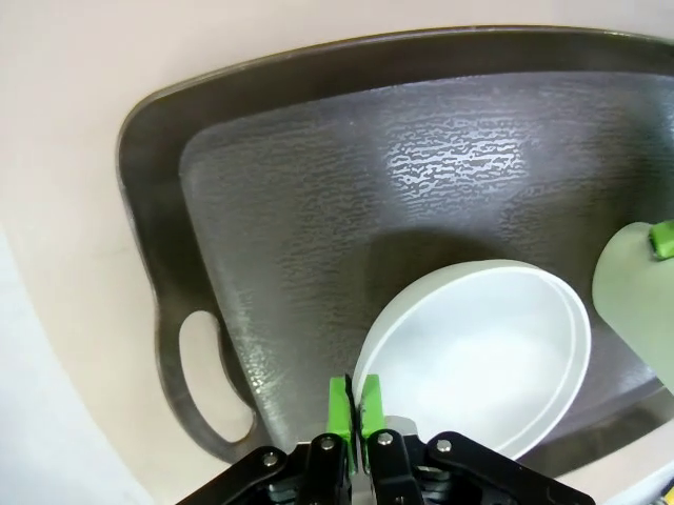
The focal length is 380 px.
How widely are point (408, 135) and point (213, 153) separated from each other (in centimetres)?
8.5

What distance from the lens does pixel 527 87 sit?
0.515 feet

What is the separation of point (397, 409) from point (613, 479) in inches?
15.65

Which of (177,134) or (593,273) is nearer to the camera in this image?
(177,134)

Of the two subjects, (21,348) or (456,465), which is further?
(21,348)

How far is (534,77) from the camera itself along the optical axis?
0.508 ft

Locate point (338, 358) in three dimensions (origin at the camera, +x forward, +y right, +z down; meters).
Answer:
(0.197, 0.004, 0.051)

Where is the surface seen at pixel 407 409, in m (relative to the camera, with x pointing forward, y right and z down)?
(0.176, 0.038, 0.074)

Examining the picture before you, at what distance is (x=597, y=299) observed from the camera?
0.19 metres

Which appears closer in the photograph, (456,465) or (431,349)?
(456,465)

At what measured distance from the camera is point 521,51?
0.489ft

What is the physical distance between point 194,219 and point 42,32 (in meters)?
0.13

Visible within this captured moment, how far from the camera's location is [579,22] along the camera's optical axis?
14.6cm

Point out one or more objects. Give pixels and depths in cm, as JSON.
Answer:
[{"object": "white bowl", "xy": [474, 348], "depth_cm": 17.6}]

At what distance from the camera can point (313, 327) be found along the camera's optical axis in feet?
0.62

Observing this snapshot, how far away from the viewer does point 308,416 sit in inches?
8.21

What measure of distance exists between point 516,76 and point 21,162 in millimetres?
248

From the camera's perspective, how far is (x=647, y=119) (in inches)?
6.60
